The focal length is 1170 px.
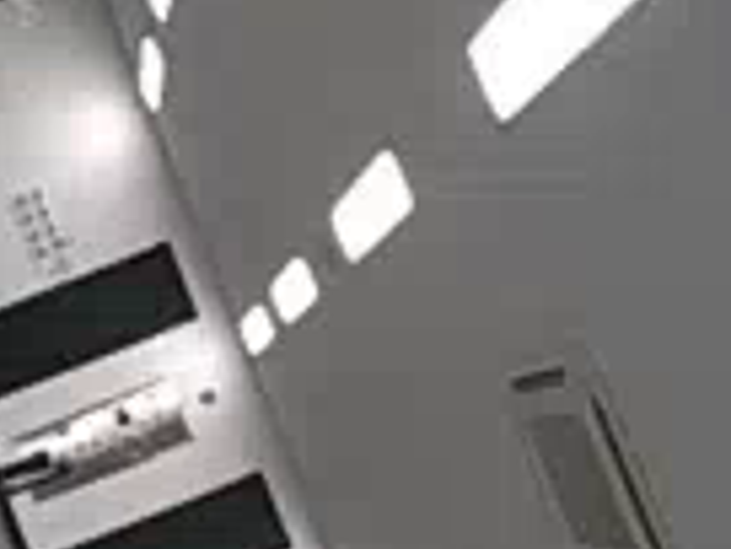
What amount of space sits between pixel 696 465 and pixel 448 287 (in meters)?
1.683

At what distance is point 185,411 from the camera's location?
33.372ft

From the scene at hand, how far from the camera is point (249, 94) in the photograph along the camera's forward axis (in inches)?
282.00

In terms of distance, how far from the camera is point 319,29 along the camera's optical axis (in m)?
5.610

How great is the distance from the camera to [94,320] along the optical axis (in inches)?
387.07

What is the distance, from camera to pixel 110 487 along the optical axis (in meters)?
10.014

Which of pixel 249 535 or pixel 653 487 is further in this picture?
pixel 249 535

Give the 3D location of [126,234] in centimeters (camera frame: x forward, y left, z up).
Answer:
(974.5, 202.4, 35.0)

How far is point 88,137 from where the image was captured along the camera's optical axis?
378.34 inches

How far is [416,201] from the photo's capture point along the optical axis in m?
5.232

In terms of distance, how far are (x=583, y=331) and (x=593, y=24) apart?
1.264 metres

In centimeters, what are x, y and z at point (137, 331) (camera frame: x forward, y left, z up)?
(996.3, 198.3, -47.6)

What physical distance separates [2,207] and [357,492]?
3.734 meters

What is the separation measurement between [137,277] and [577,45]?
7056 mm

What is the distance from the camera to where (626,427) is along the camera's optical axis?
4.153 metres

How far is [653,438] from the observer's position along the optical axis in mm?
3995

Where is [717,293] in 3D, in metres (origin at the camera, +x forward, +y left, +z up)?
(3.361, -0.896, -0.062)

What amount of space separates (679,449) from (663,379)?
0.780ft

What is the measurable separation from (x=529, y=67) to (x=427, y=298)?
2043 mm
